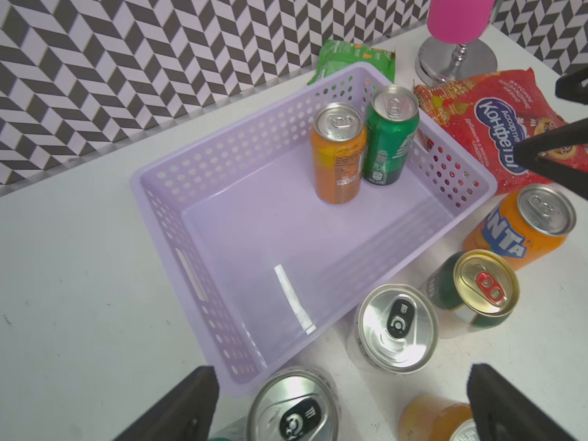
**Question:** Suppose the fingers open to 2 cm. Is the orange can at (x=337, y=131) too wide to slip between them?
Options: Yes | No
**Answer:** Yes

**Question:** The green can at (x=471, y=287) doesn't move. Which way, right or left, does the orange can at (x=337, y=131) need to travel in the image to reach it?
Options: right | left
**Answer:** right

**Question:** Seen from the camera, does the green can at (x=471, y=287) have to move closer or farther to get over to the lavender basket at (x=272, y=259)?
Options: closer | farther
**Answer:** farther

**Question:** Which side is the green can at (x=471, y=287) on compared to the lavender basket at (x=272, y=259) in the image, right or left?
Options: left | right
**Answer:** right

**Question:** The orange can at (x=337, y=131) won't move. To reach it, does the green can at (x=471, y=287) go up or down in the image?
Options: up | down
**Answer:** up

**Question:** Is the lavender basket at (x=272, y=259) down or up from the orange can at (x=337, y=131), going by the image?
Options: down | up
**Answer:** down

